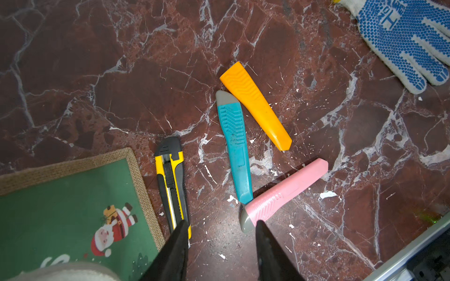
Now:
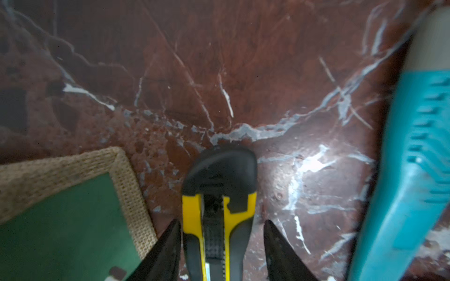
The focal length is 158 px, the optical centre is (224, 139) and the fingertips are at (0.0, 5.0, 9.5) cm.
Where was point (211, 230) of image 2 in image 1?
[167, 172]
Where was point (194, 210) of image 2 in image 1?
[159, 162]
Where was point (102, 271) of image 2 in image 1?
[122, 203]
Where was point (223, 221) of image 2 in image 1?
[171, 165]
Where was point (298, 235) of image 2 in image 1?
[208, 175]
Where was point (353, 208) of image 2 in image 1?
[225, 156]
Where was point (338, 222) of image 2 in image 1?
[222, 164]
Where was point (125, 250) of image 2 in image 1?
[132, 195]
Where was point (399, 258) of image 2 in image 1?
[242, 170]
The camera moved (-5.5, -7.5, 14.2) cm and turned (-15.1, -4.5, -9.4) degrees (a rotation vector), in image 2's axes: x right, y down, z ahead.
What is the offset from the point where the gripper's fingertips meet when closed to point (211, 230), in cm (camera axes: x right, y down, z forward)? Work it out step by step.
Same point in image 1: (167, 172)
Lens distortion: small
Corrected for the turn = (167, 172) rotated by (15.1, 4.5, 9.4) degrees = (180, 121)
Disparity in y = 121 - 230 = -109 px
Pixels from centre = 121 - 139 = -18 px
Depth = (focal length · move down - pixels from centre · move ahead) / disparity = (158 · (-7.5) - (-18) · 14.2) / (-109) = (-1185 - (-255.6)) / (-109) = -929.4 / (-109) = 8.5 cm
Right of the camera ≈ -0.7 cm
Down from the camera ≈ 4.6 cm
From the fingertips = (right, down, depth) - fingertips = (-0.7, 4.6, 8.5) - (0.0, 5.0, 9.5) = (-0.7, -0.4, -1.0) cm
Would the fingertips close on that exact spot? yes
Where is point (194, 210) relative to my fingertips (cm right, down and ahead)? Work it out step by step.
Same point in image 1: (159, 162)
Lens distortion: small
Corrected for the turn = (159, 162) rotated by (15.1, 4.5, 9.4) degrees = (173, 111)
Disparity in y = 111 - 210 = -99 px
Pixels from centre = 111 - 139 = -28 px
Depth = (focal length · move down - pixels from centre · move ahead) / disparity = (158 · (-7.5) - (-28) · 14.2) / (-99) = (-1185 - (-397.6)) / (-99) = -787.4 / (-99) = 8.0 cm
Right of the camera ≈ -1.5 cm
Down from the camera ≈ 3.3 cm
From the fingertips = (right, down, depth) - fingertips = (-1.5, 3.3, 8.0) - (0.0, 5.0, 9.5) = (-1.5, -1.7, -1.5) cm
Would the fingertips close on that exact spot? no
